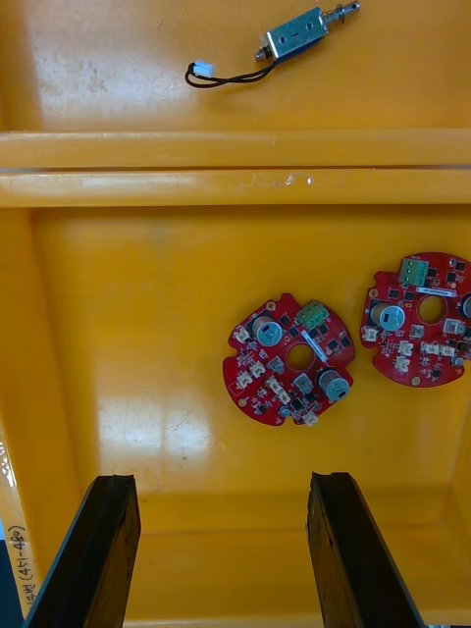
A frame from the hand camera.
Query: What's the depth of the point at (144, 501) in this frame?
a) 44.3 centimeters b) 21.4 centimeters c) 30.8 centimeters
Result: c) 30.8 centimeters
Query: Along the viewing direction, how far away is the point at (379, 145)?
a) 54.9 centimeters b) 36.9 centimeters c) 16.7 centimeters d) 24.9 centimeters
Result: c) 16.7 centimeters
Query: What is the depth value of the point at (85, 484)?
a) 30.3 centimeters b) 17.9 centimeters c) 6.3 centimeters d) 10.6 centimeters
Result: a) 30.3 centimeters
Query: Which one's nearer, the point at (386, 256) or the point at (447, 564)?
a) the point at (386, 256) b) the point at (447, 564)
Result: a) the point at (386, 256)
